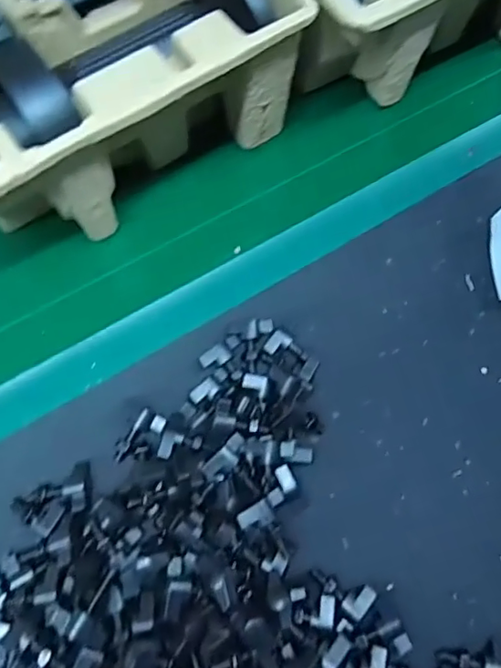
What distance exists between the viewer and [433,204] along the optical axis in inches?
14.81

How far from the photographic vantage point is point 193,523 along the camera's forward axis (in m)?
0.278

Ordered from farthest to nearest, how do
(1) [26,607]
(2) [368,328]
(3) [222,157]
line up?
1. (3) [222,157]
2. (2) [368,328]
3. (1) [26,607]

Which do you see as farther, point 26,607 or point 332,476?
point 332,476

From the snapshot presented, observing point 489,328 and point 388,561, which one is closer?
point 388,561

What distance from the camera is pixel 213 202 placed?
402mm

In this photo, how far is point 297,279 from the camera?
0.350 m

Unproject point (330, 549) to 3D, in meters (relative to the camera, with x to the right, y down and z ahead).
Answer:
(0.042, 0.112, 0.305)

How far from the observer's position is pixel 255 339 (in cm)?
33.5

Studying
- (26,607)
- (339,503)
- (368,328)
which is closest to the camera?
(26,607)

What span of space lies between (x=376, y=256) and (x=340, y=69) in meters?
0.151

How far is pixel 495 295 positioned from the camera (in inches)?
13.78

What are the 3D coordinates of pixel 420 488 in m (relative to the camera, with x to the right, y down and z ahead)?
(0.093, 0.084, 0.315)

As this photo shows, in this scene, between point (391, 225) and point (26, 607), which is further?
point (391, 225)

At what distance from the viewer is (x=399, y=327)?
34.8cm

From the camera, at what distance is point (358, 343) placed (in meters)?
0.344

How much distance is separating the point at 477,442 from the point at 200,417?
0.157m

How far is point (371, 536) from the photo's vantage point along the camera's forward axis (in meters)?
0.306

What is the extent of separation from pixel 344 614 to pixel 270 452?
0.084 meters

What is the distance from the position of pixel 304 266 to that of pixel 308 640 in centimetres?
20.2

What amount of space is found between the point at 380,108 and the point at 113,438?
0.298 metres

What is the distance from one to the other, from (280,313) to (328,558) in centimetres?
13.8

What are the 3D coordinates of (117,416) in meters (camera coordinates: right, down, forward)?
(-0.076, 0.046, 0.328)
